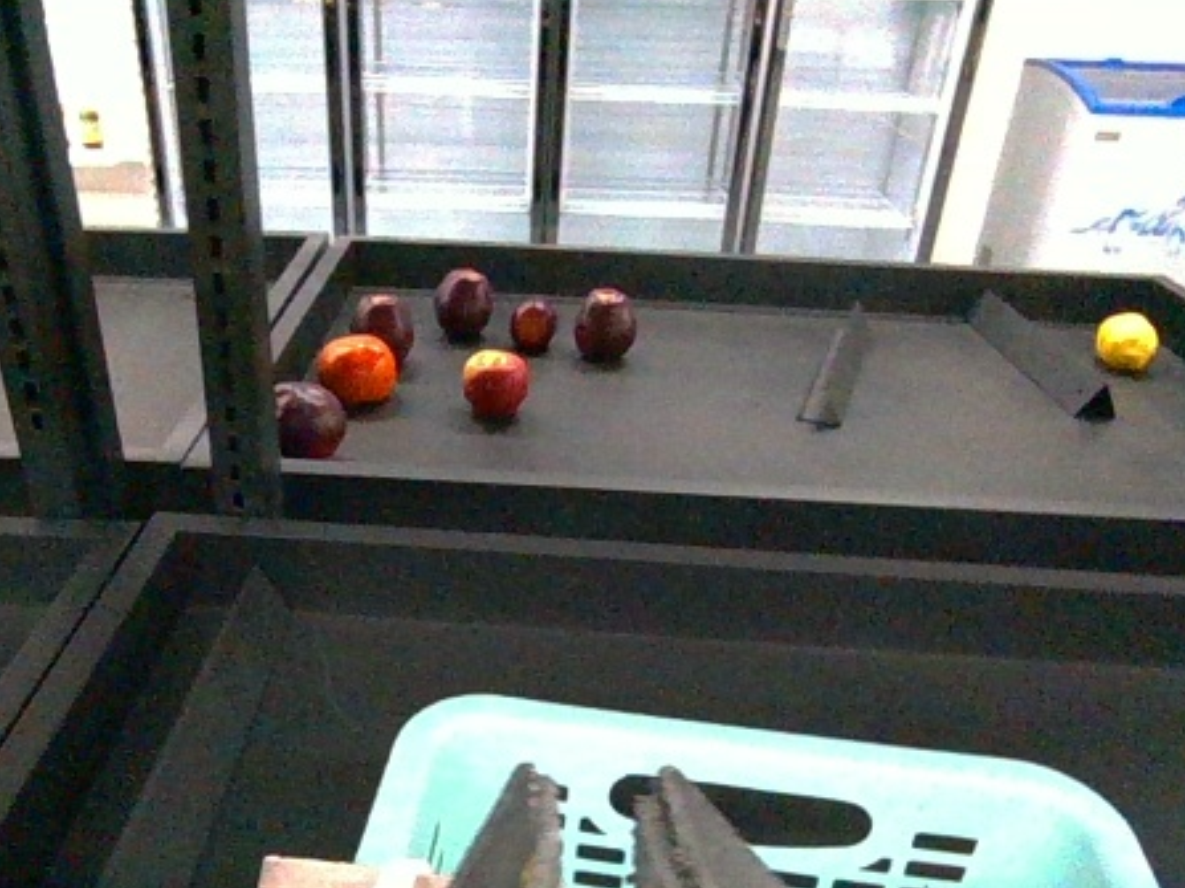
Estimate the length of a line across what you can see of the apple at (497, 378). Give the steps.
Actual size ≈ 7.2 cm
Edge pixels: (497, 351), (497, 417)
Apparent size = 417 - 351 = 66 px
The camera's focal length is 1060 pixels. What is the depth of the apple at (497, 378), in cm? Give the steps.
Distance = focal length * actual size / apparent size = 1060 * 7.2 / 66 = 115.6 cm
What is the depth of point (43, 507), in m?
0.837
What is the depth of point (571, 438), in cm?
113.4
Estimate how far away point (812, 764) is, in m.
0.421
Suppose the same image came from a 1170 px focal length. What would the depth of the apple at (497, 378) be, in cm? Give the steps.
Distance = focal length * actual size / apparent size = 1170 * 7.2 / 66 = 127.6 cm
